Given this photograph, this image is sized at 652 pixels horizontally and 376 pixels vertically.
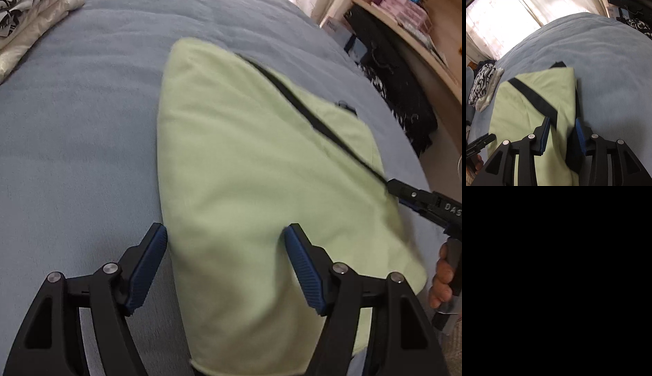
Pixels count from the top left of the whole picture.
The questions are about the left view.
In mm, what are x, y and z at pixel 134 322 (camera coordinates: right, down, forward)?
(-61, 89, 107)

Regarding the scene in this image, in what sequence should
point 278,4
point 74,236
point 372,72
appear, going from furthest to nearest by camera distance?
point 372,72 > point 278,4 > point 74,236

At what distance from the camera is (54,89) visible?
6.01 inches

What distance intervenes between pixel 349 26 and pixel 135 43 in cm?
140.1

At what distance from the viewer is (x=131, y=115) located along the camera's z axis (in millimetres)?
175

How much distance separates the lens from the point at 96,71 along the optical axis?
18.6 cm

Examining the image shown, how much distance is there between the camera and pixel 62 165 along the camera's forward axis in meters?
0.132

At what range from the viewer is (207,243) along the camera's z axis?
122mm

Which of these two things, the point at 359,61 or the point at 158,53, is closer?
the point at 158,53

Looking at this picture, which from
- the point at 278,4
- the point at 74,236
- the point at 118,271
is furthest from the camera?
the point at 278,4

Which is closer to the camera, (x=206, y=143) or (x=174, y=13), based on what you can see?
(x=206, y=143)

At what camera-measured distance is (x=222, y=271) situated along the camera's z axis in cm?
11.8

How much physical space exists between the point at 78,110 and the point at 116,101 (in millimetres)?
41

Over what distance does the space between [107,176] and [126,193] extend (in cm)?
2.1

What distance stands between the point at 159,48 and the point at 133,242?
0.810 feet

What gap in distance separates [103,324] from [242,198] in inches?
4.33

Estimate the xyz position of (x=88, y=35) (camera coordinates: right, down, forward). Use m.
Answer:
(-0.219, -0.226, 0.205)

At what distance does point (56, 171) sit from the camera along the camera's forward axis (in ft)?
0.421

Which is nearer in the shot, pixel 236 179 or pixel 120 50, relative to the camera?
pixel 236 179

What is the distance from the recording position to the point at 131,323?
0.107 m

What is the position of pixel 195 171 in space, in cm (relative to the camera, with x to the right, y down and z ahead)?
(-2.3, -1.1, 13.9)

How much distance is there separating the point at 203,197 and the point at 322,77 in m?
0.379

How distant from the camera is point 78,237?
0.390 ft
